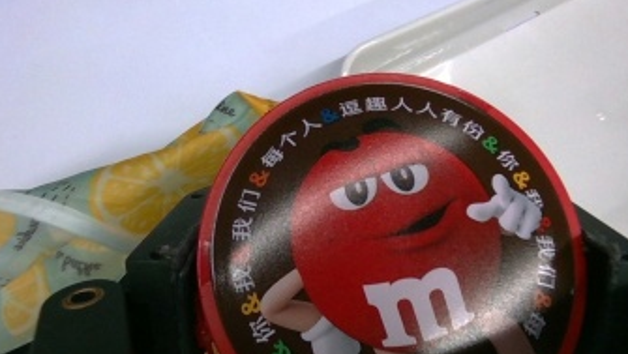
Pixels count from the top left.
Euclidean distance the bag at (49, 220) to pixel (538, 280): 13.8 cm
foreground pick, pixel (548, 4) vs the round red candy tin at (390, 244): the round red candy tin at (390, 244)
farther one between the bag at (49, 220) and pixel (597, 147): pixel (597, 147)
pixel (561, 62) distance from viewpoint: 27.9 cm
which farther the tray at (537, 23) or pixel (439, 276): the tray at (537, 23)
closest to lens, pixel (538, 280) or pixel (25, 100): pixel (538, 280)
